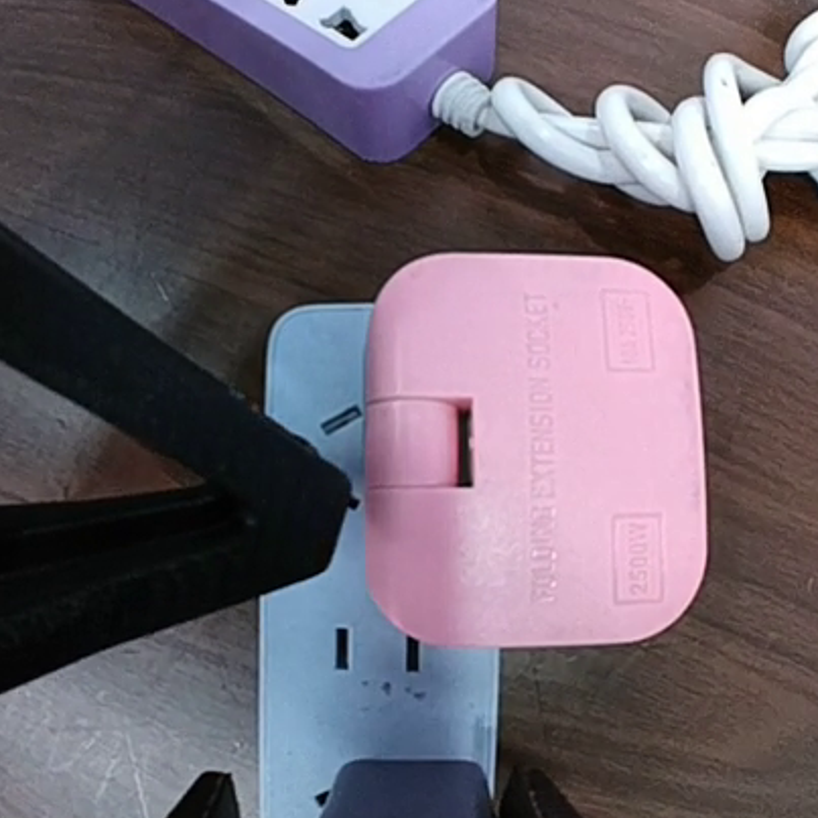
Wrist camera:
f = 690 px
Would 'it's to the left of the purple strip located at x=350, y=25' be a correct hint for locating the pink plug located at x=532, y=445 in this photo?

no

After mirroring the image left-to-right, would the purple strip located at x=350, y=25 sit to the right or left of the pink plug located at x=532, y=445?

right

